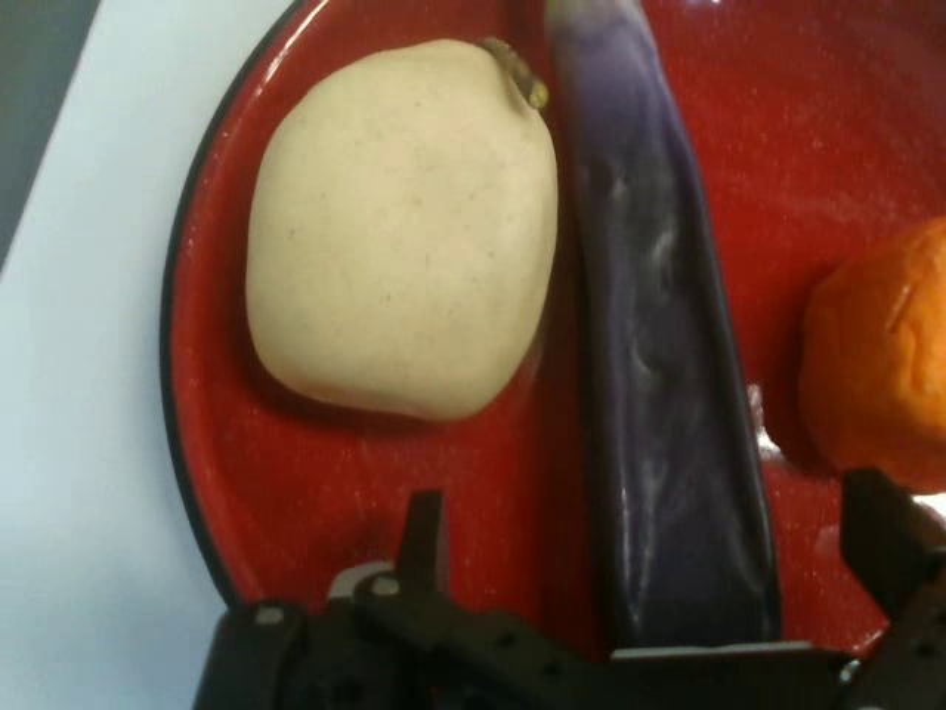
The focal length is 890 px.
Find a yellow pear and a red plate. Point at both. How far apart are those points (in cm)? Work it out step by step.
Yellow pear: pixel (402, 224), depth ≈ 17.4 cm
Red plate: pixel (889, 105), depth ≈ 24.3 cm
Gap in the image plane ≈ 13.2 cm
Depth gap = 24.3 − 17.4 = 6.9 cm
Distance = √(gap in the image plane² + depth gap²) = √(13.2² + 6.9²) = 14.9 cm
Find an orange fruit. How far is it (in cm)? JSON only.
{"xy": [883, 355], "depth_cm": 18.9}
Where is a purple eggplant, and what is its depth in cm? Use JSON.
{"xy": [667, 370], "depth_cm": 19.6}
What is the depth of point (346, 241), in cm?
17.4
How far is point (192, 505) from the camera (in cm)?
19.4
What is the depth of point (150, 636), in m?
0.217
